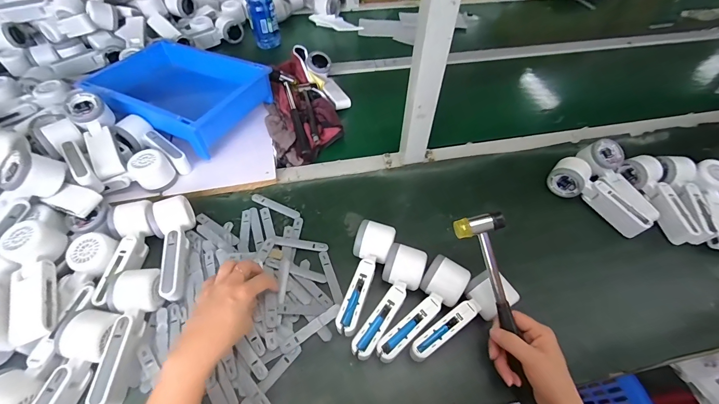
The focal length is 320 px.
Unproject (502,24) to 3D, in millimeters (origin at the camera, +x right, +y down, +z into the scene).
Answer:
(567, -707, 1289)

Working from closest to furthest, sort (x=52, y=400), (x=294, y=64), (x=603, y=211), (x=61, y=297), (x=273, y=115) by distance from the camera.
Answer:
(x=52, y=400), (x=61, y=297), (x=603, y=211), (x=273, y=115), (x=294, y=64)

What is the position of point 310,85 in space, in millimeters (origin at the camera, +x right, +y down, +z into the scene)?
(-114, -274, 761)

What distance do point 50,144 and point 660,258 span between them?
1.05 meters

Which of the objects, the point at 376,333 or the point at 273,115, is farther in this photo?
the point at 273,115

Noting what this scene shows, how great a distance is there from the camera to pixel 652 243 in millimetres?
570

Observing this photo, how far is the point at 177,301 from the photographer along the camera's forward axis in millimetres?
463

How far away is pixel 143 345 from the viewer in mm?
426

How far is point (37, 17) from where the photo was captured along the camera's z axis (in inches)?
31.28

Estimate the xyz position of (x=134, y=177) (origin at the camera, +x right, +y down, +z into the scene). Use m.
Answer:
(-0.382, -0.041, 0.550)

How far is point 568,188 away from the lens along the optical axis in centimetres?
58.8

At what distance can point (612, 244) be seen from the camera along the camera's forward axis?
22.51 inches

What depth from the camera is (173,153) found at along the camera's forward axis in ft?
1.86

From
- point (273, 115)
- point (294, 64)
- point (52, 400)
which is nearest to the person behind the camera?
point (52, 400)

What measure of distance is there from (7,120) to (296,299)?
0.70 metres

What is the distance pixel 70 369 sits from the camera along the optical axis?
15.26 inches

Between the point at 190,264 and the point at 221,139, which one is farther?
the point at 221,139

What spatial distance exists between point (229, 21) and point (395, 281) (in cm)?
85.2

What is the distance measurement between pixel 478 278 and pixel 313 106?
1.600 ft

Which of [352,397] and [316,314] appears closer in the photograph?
[352,397]

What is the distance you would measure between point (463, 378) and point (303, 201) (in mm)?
364

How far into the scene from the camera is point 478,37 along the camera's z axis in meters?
1.36

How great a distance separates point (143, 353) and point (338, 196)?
0.36 m
